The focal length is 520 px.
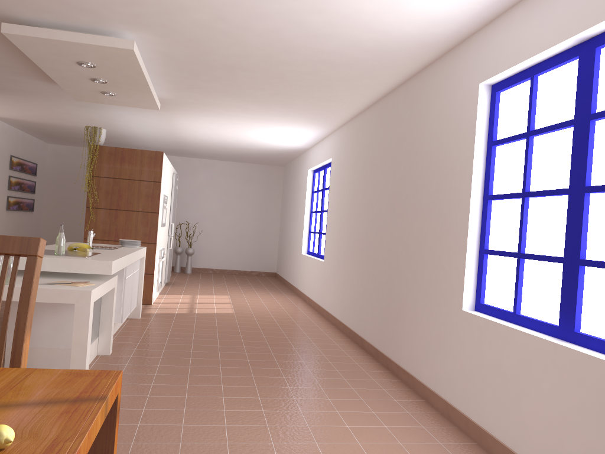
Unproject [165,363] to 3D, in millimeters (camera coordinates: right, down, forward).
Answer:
(-1081, 1077, 4142)

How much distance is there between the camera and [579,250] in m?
2.43

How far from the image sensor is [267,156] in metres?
10.4

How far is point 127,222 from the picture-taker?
6746 millimetres

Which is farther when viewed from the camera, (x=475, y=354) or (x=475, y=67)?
(x=475, y=67)

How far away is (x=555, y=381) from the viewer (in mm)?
2401

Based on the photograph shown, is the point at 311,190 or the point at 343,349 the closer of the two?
the point at 343,349

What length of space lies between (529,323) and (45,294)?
2875mm

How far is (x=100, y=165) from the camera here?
263 inches

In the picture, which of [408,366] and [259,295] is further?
[259,295]

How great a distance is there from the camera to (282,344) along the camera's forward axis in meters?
5.10

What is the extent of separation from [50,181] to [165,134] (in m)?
3.95

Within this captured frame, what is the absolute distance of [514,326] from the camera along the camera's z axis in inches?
111

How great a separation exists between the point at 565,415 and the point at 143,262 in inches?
182

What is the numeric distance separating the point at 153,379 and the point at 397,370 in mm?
1911

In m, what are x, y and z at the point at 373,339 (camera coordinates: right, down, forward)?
(0.67, 1.06, 4.95)

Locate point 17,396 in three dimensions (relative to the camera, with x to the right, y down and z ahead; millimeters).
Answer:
(-615, 367, 1131)

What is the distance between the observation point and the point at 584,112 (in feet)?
8.10

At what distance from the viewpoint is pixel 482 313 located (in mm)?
3225

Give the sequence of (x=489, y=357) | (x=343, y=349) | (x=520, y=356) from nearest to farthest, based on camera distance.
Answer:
(x=520, y=356) < (x=489, y=357) < (x=343, y=349)

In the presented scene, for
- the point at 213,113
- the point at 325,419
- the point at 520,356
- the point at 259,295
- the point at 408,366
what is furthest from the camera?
the point at 259,295

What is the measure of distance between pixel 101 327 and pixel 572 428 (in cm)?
341

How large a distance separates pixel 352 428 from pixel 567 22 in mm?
2432
